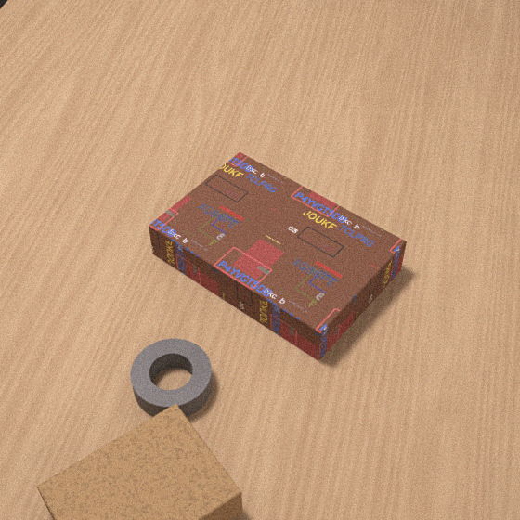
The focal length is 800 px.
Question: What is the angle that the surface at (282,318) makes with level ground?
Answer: 90 deg

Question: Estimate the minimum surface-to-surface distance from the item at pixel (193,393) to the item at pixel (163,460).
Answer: 0.6 cm

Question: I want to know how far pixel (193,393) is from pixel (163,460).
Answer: 6.2 cm

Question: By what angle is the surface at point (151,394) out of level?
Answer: 0 deg

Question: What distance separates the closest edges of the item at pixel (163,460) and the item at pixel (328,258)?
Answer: 10.8 cm

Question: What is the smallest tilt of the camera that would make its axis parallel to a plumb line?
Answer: 41 deg

